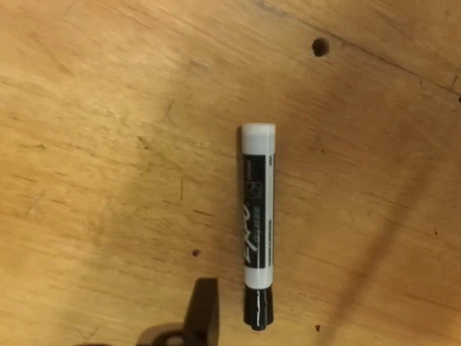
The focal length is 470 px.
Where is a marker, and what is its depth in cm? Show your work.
Location: (258, 222)
Edge pixels: (257, 123), (257, 331)
Size in the image = 331 − 123 = 208 px
True size ≈ 12.0 cm
Distance = focal length × true size / size in the image = 470 × 12.0 / 208 = 27.1 cm
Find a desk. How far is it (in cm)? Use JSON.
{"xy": [26, 190], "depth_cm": 25.1}
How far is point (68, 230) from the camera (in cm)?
25.9
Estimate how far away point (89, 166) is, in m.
0.252
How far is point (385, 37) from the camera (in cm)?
25.5
